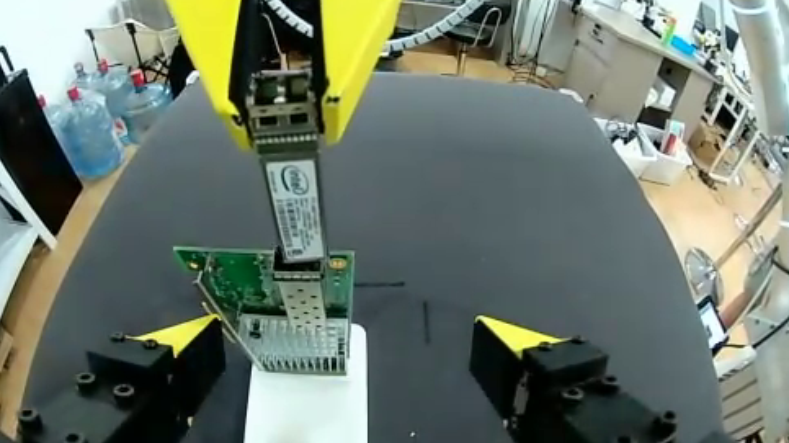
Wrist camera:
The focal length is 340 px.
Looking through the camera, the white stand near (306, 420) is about 18.8 centimetres away.
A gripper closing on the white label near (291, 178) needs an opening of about 1.2 centimetres.
